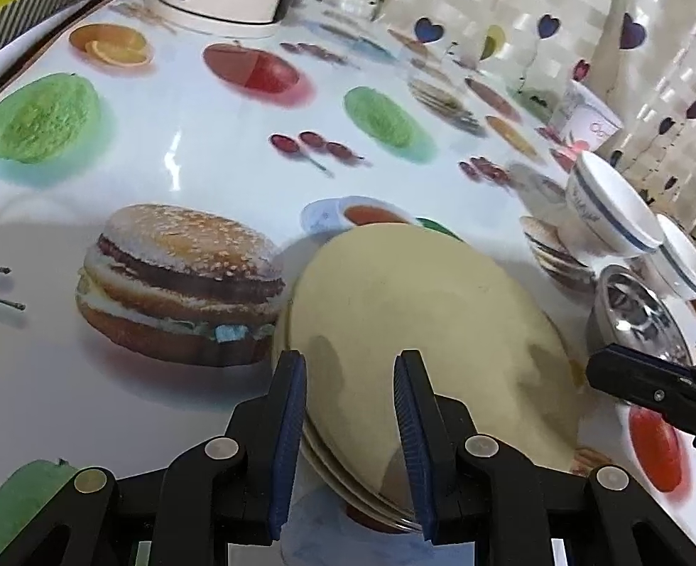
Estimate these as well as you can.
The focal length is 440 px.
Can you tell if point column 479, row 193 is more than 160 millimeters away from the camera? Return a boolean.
True
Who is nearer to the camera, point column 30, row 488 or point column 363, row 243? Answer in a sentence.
Point column 30, row 488 is closest.
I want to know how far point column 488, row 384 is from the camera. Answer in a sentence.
I'd say 184 millimeters.
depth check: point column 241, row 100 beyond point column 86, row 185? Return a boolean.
True
